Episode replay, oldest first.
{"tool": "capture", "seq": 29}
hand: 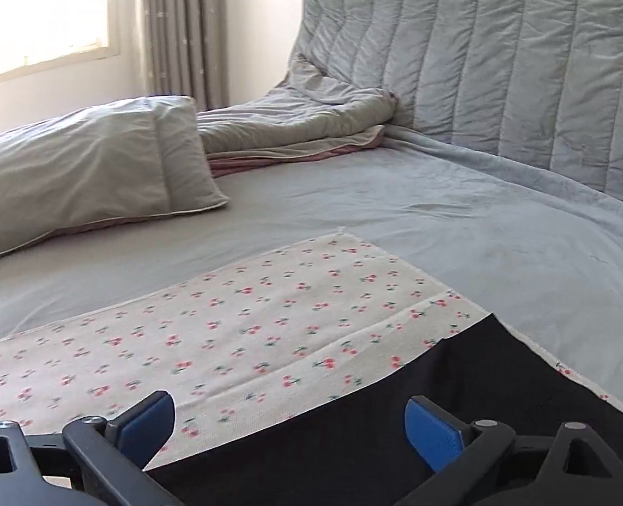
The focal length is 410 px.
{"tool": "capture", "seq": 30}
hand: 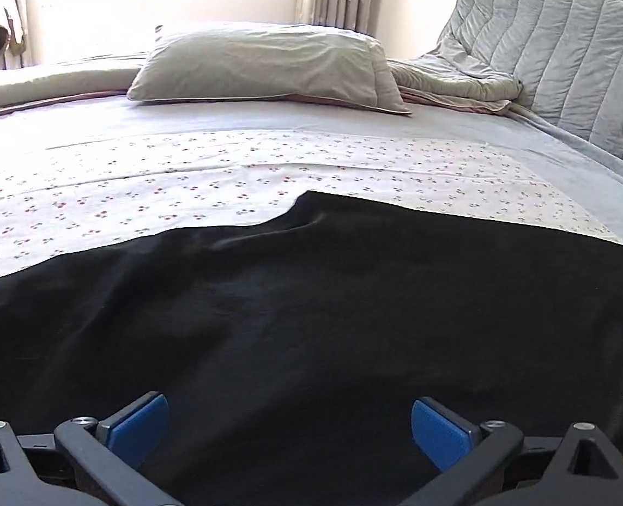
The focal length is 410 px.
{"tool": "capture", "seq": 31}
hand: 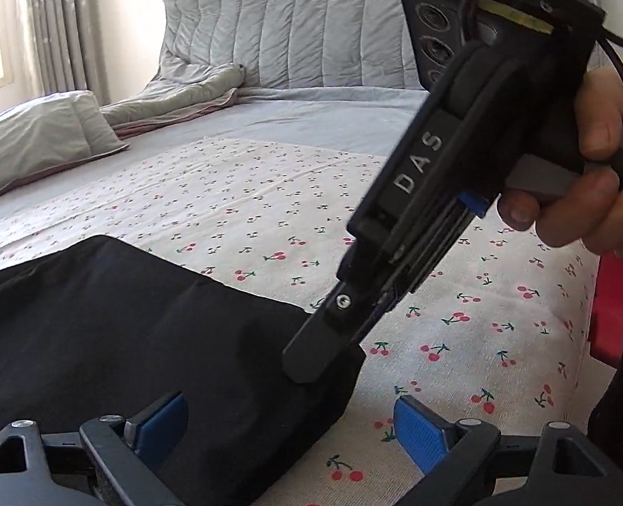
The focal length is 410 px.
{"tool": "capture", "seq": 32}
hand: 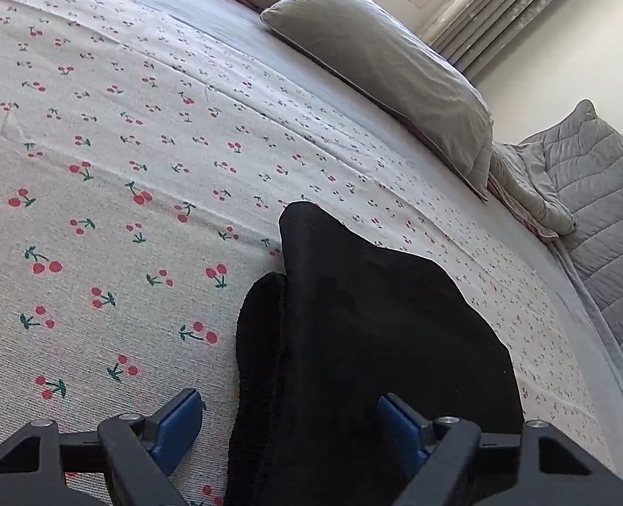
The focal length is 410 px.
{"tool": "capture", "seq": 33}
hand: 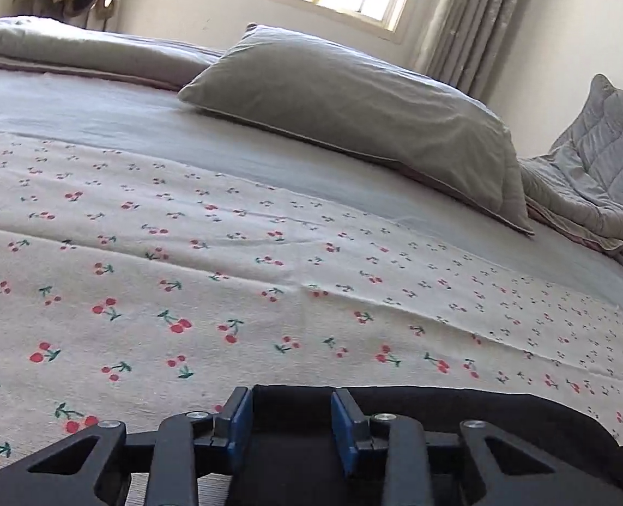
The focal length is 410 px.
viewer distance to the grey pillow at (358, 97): 27.0 inches
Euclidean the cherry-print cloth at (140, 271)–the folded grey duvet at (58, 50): 33.2 inches
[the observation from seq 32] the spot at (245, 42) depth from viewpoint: 23.4 inches
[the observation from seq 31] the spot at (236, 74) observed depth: 54.0 inches
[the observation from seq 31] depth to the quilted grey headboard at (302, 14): 46.9 inches
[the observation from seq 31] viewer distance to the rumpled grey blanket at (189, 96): 49.8 inches
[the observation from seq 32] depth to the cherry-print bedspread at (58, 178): 7.3 inches
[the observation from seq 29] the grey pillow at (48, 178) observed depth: 22.6 inches
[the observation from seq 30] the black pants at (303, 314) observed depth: 10.1 inches
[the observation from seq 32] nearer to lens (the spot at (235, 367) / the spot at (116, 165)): the spot at (235, 367)
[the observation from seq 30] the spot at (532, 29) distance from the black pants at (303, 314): 62.8 inches
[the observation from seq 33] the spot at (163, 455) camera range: 3.0 inches
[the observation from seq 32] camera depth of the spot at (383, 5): 83.5 inches
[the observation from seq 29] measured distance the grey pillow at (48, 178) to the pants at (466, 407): 26.9 inches
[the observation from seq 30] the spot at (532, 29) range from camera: 48.2 inches
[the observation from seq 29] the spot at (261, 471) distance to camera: 9.5 inches
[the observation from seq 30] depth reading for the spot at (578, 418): 8.5 inches
